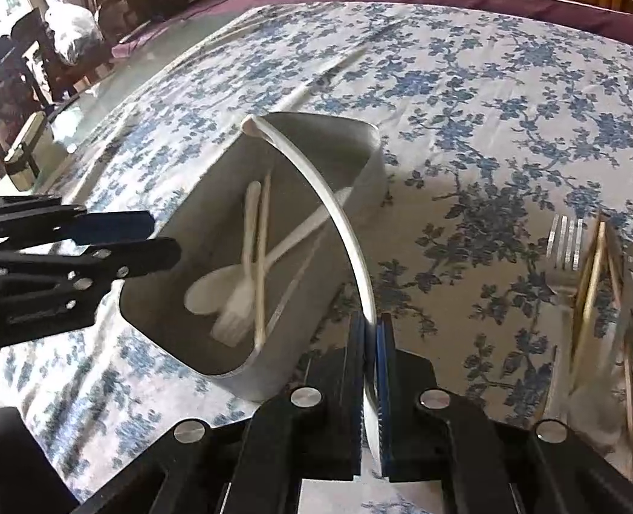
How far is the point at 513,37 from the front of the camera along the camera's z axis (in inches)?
15.96

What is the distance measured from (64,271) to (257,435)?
118 mm

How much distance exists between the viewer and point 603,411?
0.511 ft

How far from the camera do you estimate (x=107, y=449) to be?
0.730 ft

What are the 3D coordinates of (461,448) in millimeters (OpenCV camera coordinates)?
(27, 38, 61)

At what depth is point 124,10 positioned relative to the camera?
1.291 m

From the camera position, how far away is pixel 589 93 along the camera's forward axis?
1.013 ft

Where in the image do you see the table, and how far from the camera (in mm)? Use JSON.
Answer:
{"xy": [523, 116], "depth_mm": 307}

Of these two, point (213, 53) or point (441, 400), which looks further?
point (213, 53)

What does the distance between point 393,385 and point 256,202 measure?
247 mm

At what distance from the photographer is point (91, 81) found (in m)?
1.404

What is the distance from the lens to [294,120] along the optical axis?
301 mm

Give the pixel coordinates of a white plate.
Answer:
[339, 213]

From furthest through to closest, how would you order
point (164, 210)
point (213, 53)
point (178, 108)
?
point (213, 53) → point (178, 108) → point (164, 210)

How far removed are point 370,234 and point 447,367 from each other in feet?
0.374

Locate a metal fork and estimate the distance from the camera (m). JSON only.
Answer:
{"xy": [564, 258], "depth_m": 0.219}

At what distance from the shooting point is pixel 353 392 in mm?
88

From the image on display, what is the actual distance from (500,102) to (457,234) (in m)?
0.183

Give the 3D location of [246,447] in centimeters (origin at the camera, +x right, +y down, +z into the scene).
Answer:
(-1.5, 3.8, 6.6)

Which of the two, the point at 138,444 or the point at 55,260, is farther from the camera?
the point at 138,444
